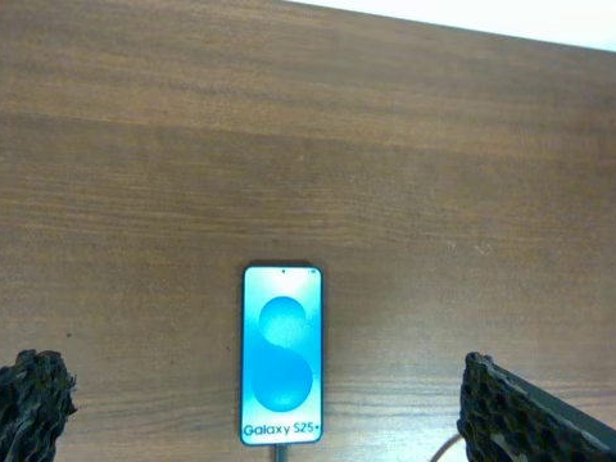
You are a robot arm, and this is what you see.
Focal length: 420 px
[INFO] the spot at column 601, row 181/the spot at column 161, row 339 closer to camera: the spot at column 161, row 339
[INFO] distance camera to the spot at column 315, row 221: 0.411 metres
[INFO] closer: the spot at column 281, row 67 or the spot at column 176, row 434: the spot at column 176, row 434
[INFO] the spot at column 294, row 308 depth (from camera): 0.384 metres
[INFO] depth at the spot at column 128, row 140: 0.370 metres
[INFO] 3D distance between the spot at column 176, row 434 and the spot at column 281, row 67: 0.361 metres
